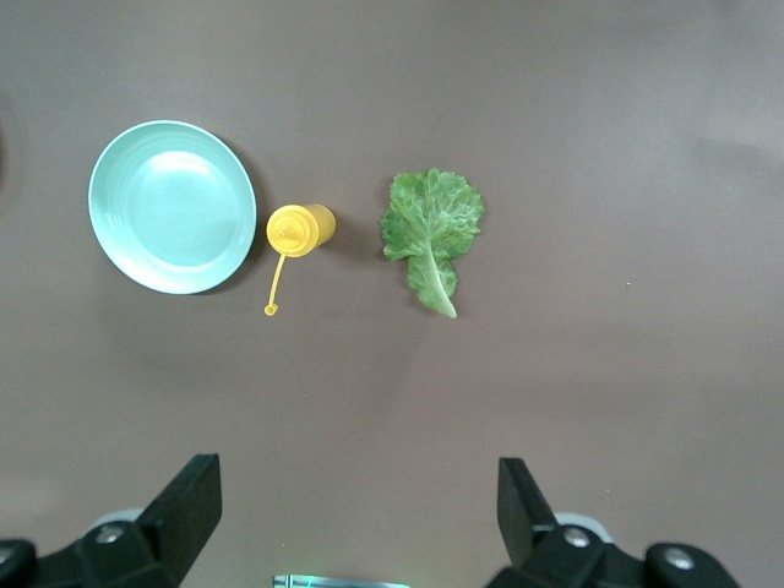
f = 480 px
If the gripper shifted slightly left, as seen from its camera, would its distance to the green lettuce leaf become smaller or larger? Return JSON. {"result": "larger"}
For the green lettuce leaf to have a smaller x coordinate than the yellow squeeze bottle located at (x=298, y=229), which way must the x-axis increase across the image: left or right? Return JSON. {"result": "left"}
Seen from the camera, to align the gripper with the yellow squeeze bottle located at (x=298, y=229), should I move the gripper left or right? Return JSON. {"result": "left"}
